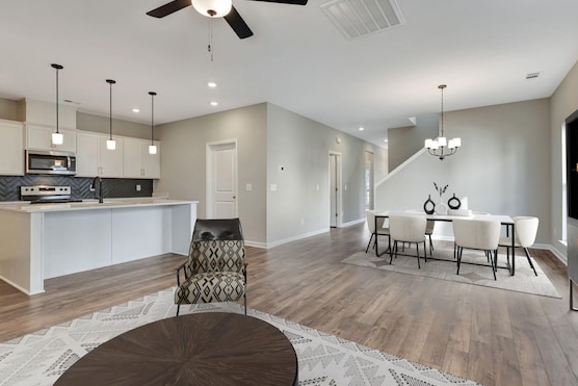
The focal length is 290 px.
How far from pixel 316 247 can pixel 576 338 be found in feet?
12.5

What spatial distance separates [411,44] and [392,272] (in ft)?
9.53

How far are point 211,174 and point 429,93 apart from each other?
15.1ft

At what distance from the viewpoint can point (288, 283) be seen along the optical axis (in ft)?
11.9

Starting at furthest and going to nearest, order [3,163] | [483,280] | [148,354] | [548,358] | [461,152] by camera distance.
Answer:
[461,152], [3,163], [483,280], [548,358], [148,354]

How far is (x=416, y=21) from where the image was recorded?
279cm

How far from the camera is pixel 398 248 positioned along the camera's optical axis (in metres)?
5.59

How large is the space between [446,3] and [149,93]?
4538 millimetres

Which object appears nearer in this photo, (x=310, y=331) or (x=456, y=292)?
(x=310, y=331)

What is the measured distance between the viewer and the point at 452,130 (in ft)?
20.4

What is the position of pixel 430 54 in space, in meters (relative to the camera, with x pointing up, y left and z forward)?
(1.69, -1.73, 3.50)

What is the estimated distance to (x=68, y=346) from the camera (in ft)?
7.24

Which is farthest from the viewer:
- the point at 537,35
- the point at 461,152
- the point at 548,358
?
the point at 461,152

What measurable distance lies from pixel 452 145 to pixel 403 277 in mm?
2680

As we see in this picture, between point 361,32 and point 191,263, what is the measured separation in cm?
296

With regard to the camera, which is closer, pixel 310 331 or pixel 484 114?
pixel 310 331

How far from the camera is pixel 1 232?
12.5 feet

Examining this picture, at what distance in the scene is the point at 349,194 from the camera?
29.7 ft

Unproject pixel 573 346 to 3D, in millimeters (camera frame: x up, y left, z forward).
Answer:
(-1134, -2101, 2183)

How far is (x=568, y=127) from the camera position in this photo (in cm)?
266

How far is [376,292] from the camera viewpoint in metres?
3.31

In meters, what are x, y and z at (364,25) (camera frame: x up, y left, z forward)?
(1.68, -0.75, 2.86)

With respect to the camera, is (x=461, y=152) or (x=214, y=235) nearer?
(x=214, y=235)
